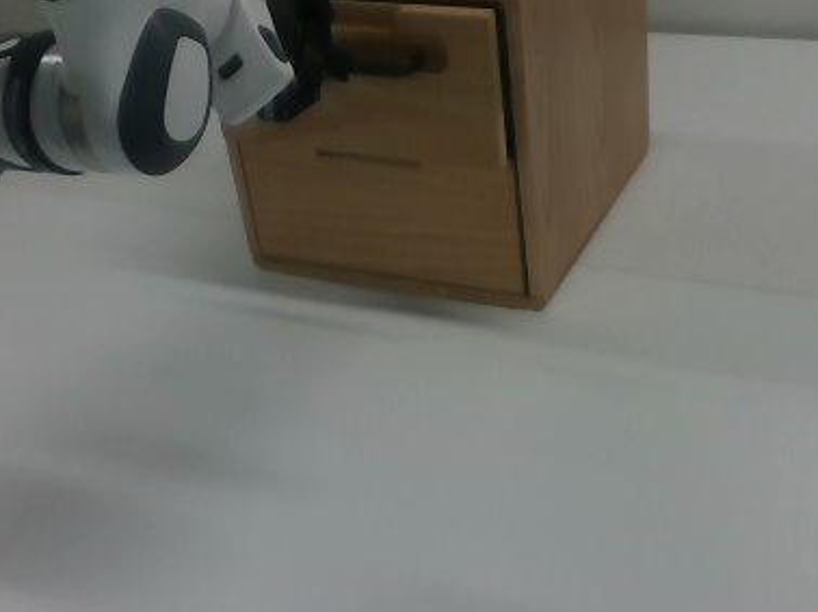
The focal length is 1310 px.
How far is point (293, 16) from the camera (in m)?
1.037
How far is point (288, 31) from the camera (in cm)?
103.1
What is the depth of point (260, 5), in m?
0.977
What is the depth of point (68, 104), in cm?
88.5
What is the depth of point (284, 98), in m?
1.094
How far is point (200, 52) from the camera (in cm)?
90.7
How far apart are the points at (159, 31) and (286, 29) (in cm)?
17.0
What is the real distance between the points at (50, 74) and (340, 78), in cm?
32.5
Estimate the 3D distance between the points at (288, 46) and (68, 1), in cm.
22.7
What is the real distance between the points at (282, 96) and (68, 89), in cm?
25.0
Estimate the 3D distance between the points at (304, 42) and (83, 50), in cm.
27.2
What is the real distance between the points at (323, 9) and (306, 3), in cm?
1.6
